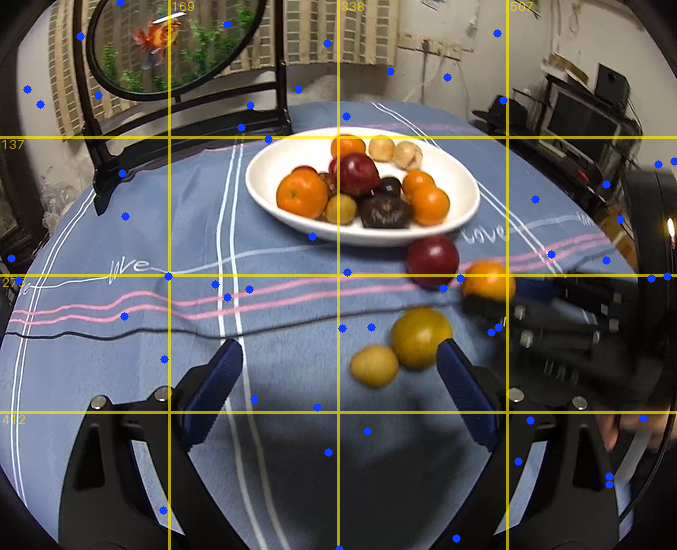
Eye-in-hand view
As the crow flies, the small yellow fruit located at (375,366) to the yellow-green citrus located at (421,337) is 30 mm.
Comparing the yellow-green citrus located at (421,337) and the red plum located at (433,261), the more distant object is the red plum.
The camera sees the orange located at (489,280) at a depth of 156 mm.
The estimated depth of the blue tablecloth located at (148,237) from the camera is 226 mm.
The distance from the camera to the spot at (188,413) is 62 mm.
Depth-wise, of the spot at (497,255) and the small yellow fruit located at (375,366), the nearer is the small yellow fruit located at (375,366).
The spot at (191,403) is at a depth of 65 mm.
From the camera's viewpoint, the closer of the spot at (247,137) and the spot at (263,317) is the spot at (263,317).
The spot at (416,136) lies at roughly 381 mm from the camera.
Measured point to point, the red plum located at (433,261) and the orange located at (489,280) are 43 mm apart.
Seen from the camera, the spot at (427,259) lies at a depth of 177 mm.
